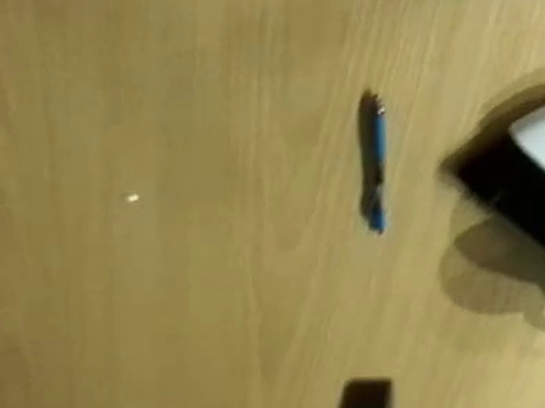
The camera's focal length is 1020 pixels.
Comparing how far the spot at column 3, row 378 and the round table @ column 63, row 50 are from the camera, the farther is the spot at column 3, row 378.
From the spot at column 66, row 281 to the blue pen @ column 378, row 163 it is 293 mm.
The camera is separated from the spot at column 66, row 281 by 941 mm.
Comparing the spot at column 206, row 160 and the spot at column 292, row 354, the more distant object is the spot at column 292, row 354.
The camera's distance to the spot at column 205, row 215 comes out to 903 mm.
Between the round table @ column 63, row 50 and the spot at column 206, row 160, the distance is 138 mm.
